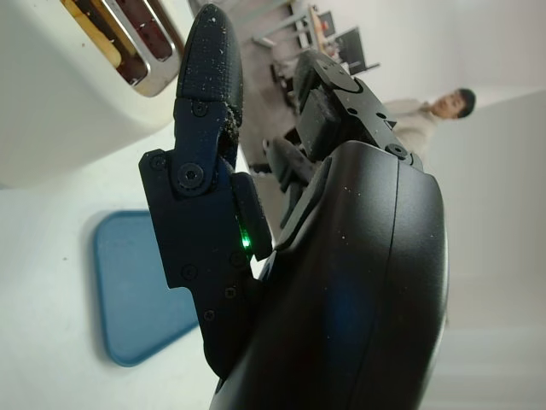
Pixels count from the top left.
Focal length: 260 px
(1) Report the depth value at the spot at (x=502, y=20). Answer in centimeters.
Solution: 234.3cm.
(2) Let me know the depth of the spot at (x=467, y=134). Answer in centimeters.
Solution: 250.3cm.
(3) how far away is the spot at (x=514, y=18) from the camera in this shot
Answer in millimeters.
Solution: 2299mm.
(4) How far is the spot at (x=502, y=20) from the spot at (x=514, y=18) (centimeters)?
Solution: 10.1cm.
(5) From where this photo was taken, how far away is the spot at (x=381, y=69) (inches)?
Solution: 110.2in.
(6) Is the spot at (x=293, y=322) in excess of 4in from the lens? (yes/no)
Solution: No.
